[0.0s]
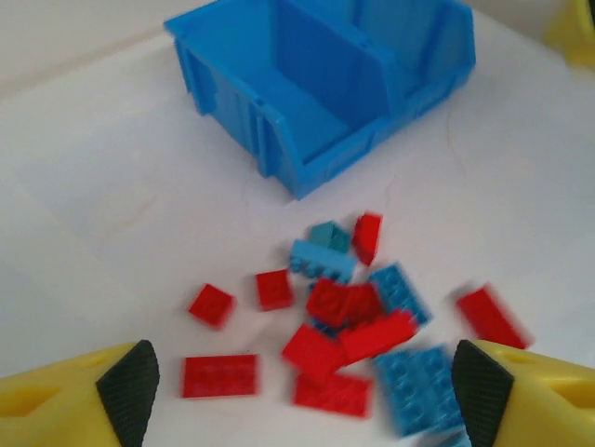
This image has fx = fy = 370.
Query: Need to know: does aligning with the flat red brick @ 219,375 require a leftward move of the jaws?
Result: Yes.
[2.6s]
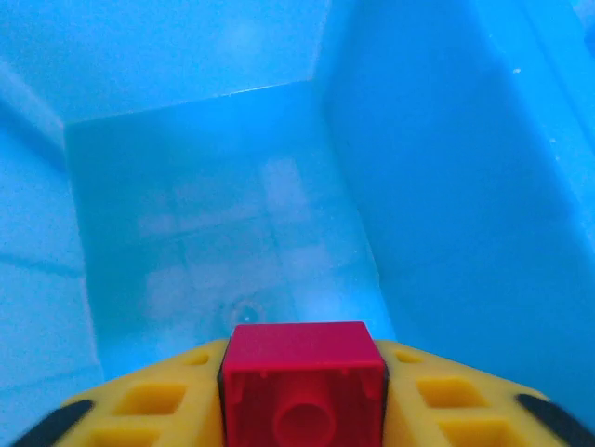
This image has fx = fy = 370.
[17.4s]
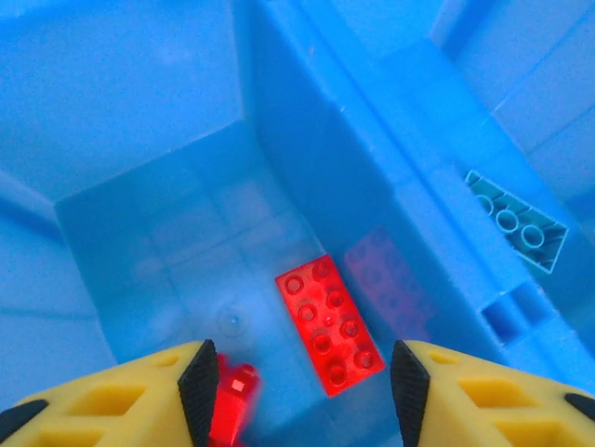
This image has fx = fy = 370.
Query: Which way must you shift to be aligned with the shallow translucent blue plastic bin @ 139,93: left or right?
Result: left
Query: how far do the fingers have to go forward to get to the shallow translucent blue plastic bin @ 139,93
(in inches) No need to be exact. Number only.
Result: 4
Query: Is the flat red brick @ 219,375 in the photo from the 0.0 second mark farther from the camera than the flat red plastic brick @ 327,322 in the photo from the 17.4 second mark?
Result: Yes.
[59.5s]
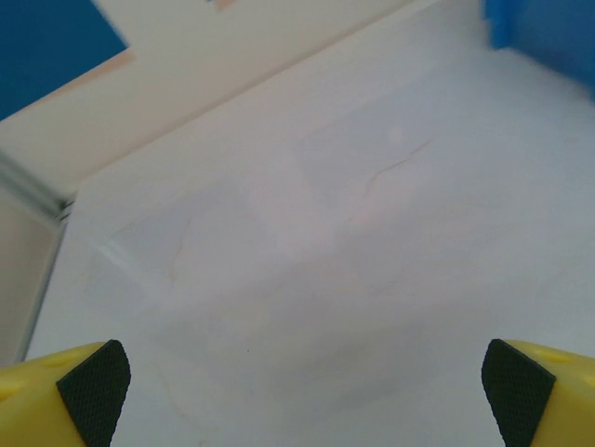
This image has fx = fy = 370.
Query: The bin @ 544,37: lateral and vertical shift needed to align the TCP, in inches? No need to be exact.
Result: right: 9, then up: 3
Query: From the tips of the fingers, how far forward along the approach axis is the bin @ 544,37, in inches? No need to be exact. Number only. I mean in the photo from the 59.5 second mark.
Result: 12
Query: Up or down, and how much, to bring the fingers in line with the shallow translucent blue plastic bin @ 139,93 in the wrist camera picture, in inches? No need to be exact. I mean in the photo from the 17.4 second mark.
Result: up: 2
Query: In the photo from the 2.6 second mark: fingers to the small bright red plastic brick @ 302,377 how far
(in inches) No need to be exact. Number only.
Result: 1
